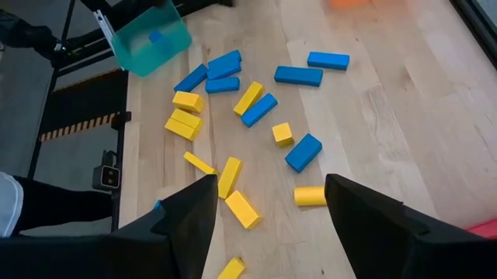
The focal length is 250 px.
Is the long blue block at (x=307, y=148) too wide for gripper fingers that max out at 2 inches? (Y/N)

N

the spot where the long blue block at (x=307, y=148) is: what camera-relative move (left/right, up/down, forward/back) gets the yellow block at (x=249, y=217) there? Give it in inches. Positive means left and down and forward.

-3.8, -4.4, 0.4

